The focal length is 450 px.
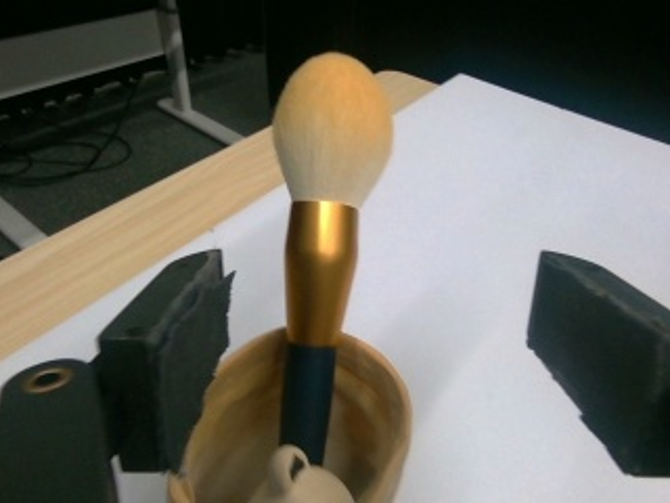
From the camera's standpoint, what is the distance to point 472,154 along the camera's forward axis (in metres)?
0.42

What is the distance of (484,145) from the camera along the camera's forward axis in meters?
0.43

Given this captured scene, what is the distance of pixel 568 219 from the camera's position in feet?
1.16

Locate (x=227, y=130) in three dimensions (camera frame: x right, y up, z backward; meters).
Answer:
(-0.411, 0.459, -1.728)

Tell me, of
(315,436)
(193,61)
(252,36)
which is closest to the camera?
(315,436)

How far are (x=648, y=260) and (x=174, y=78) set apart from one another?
5.662ft

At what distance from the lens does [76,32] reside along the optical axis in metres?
1.41

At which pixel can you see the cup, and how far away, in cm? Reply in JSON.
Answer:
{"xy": [371, 418], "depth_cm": 16.2}

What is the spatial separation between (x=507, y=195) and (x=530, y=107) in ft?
0.61

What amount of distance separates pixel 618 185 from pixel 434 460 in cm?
31.7

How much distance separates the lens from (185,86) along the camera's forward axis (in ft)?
5.65

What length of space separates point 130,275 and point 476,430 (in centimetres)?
23.2

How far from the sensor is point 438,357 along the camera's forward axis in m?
0.25

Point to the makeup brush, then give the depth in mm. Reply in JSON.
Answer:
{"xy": [321, 252], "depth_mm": 135}

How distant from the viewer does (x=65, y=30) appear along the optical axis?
1.39 metres

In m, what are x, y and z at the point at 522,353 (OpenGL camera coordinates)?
(0.106, -0.057, -0.255)

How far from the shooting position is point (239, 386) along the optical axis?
156mm

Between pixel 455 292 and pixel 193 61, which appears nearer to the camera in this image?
pixel 455 292

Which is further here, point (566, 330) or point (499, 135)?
point (499, 135)
